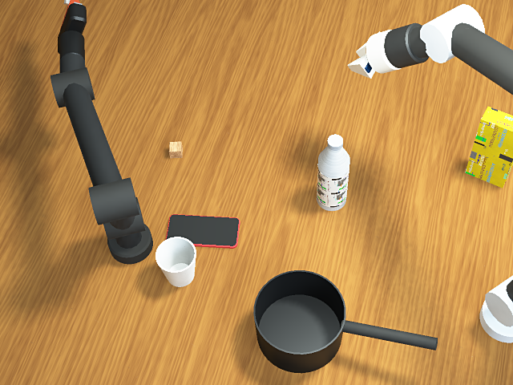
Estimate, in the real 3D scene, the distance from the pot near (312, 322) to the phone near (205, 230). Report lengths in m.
0.30 m
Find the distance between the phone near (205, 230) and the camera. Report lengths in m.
1.73 m
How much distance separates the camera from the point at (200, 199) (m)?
1.78 m
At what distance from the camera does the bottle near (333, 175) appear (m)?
1.64 m
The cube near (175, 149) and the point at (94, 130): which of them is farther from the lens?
the cube near (175, 149)
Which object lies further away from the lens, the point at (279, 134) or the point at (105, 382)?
the point at (279, 134)
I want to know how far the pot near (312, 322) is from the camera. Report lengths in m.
1.60 m
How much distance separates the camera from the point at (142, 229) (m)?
1.62 m
